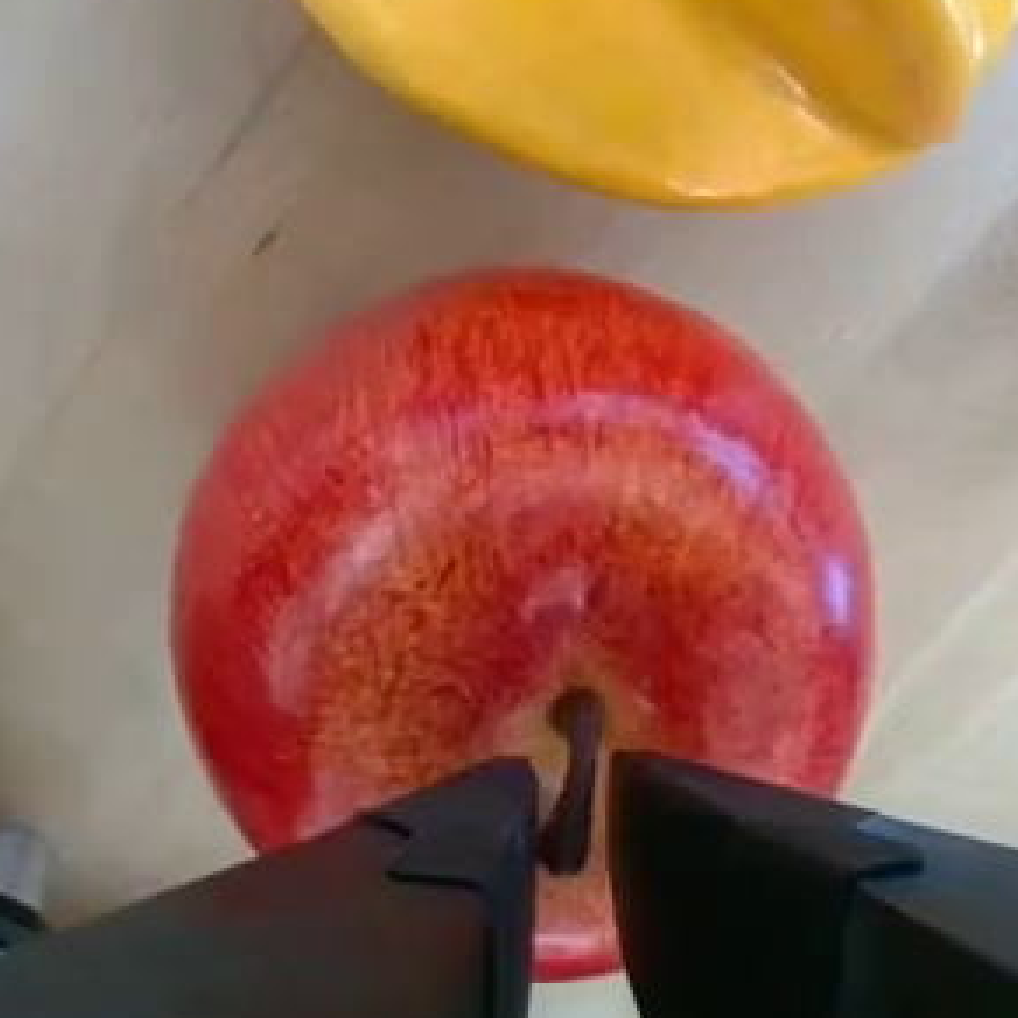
Edge to edge, the red apple spans 5 cm.
At full length, the red apple measures close to 7 cm.
From the look of it, the red apple is 11 cm from the camera.
